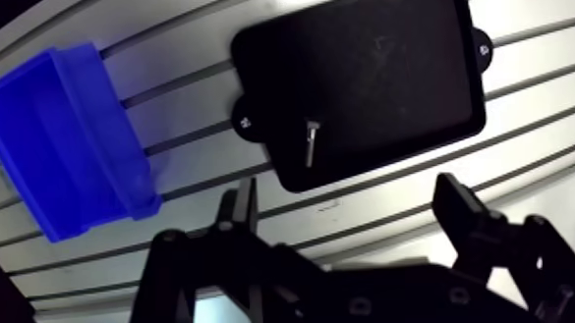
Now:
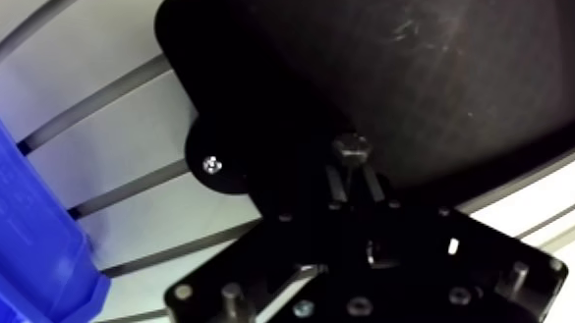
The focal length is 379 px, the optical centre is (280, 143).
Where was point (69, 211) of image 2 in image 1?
[144, 150]
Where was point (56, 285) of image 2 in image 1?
[134, 190]
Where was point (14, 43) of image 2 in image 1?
[135, 40]
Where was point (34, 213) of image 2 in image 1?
[127, 144]
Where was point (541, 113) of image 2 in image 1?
[440, 114]
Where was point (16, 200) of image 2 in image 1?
[119, 133]
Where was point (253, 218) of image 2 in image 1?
[263, 161]
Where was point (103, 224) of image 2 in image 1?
[166, 161]
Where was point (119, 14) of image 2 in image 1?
[207, 35]
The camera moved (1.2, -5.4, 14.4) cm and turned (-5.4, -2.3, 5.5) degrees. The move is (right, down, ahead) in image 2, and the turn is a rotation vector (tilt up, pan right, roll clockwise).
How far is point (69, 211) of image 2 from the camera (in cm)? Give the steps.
Match in image 1: (144, 150)
Lens distortion: too large to triangulate
Estimated depth ≈ 20.1 cm
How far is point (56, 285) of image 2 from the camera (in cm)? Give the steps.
Match in image 1: (134, 190)
Lens distortion: too large to triangulate
Estimated depth ≈ 16.4 cm
